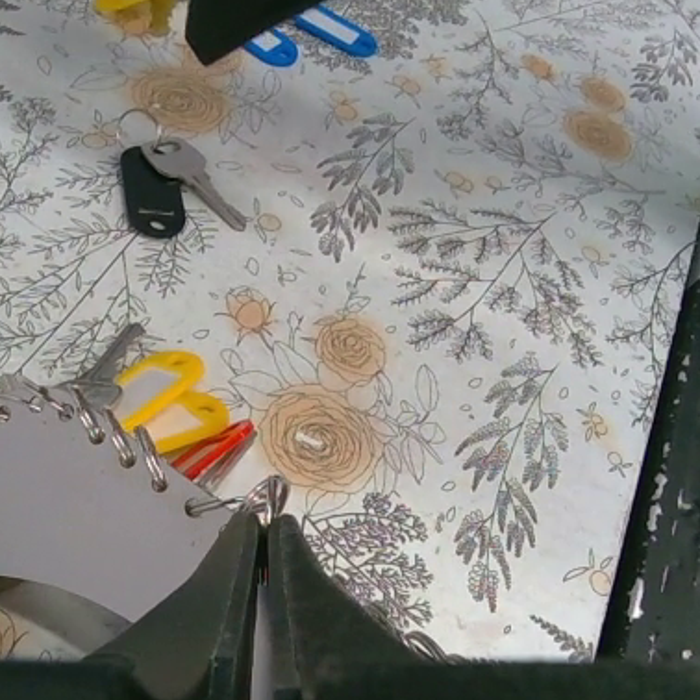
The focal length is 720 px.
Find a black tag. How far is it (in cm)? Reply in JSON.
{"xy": [156, 215], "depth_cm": 26.7}
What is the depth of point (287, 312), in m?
0.261
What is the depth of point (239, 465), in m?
0.224
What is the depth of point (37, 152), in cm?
27.2
